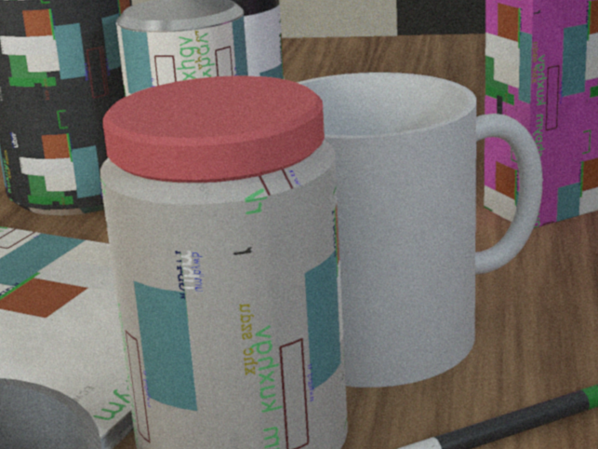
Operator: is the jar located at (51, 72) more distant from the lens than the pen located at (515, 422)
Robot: Yes.
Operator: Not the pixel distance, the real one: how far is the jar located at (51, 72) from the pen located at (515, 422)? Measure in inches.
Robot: A string stretched from the jar located at (51, 72) to the pen located at (515, 422) would measure 13in.
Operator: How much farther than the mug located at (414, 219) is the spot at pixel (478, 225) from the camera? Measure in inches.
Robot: With the mug located at (414, 219) set to zero depth, the spot at pixel (478, 225) sits at 7in.
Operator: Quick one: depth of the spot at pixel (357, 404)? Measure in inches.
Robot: In this image, the depth of the spot at pixel (357, 404) is roughly 18in.
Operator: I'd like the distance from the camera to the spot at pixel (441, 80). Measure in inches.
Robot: The spot at pixel (441, 80) appears at a camera distance of 19in.
